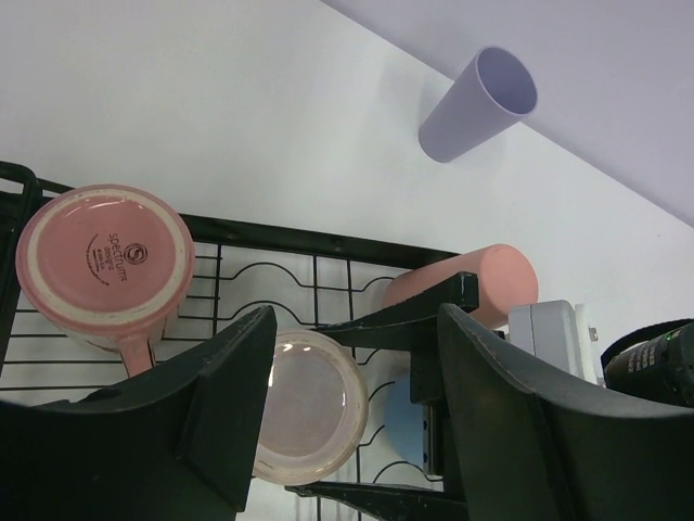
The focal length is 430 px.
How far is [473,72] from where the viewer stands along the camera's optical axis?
1.440 feet

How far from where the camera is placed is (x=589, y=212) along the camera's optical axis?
660 mm

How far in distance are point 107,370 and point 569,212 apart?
2.056 feet

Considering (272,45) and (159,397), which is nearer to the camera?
(159,397)

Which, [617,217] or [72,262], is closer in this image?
[72,262]

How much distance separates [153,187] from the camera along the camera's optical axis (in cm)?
38.9

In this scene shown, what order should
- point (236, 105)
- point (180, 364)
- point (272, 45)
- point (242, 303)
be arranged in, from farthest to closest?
point (272, 45)
point (236, 105)
point (242, 303)
point (180, 364)

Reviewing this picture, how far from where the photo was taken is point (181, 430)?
0.241ft

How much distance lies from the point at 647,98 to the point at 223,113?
0.570 m

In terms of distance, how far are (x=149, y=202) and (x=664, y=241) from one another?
81.6 centimetres

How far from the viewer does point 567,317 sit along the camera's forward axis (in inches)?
6.24

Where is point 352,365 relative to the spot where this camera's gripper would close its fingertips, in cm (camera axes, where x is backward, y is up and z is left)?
(-12.0, -4.7, 0.1)

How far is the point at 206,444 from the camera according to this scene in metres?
0.085

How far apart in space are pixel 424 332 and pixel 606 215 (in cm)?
56.6

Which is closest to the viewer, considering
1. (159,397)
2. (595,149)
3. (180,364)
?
(159,397)

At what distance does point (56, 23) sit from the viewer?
1.309 feet

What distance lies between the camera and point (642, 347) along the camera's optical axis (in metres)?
0.213

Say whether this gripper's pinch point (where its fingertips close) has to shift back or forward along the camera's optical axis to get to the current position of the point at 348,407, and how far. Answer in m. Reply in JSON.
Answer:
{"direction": "forward", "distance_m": 0.110}

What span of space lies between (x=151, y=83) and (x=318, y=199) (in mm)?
202

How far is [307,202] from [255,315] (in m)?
0.330

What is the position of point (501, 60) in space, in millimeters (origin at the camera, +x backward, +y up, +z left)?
(-475, 227, -168)

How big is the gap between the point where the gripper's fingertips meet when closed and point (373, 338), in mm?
136

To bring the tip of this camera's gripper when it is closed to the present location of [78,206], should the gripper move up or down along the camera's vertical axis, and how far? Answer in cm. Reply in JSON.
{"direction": "up", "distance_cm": 4.9}

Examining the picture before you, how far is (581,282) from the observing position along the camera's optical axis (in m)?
0.601

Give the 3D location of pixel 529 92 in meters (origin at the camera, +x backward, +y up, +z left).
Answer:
(-0.476, 0.191, -0.201)

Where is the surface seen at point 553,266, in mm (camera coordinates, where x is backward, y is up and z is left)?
(-586, -7, -279)

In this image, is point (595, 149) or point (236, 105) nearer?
point (236, 105)
